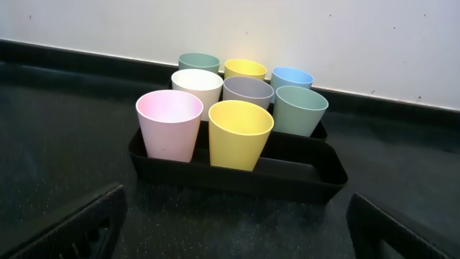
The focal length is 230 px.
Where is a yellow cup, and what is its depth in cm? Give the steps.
Position in the image: (241, 122)
Endpoints: (234, 167), (243, 101)
Size in pixels = sqrt((243 - 234)**2 + (167 - 101)**2) = 67 px
Real size ~ 8.3 cm
Depth = focal length * real size / size in pixels = 230 * 8.3 / 67 = 28.5 cm
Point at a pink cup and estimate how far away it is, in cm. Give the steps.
Position in the image: (169, 108)
Endpoints: (163, 158), (171, 90)
Size in pixels = sqrt((171 - 163)**2 + (158 - 90)**2) = 68 px
Real size ~ 8.7 cm
Depth = focal length * real size / size in pixels = 230 * 8.7 / 68 = 29.4 cm
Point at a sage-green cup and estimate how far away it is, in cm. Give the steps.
Position in the image: (300, 119)
Endpoints: (275, 106), (322, 114)
Size in pixels = sqrt((322 - 275)**2 + (114 - 106)**2) = 48 px
Real size ~ 6.6 cm
Depth = focal length * real size / size in pixels = 230 * 6.6 / 48 = 31.6 cm
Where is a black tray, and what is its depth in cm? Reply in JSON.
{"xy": [305, 170], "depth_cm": 34.0}
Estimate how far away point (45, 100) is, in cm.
40.0
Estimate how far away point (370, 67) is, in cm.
45.5
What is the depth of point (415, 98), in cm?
48.2
